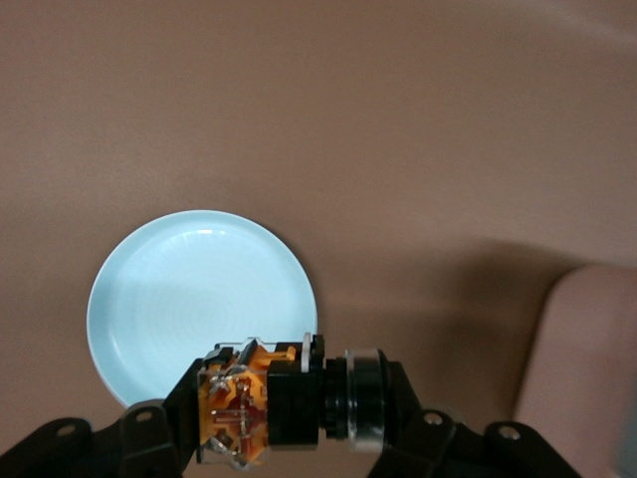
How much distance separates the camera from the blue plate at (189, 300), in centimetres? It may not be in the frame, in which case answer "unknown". Roughly 32.9 centimeters
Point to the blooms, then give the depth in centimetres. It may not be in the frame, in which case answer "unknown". unknown
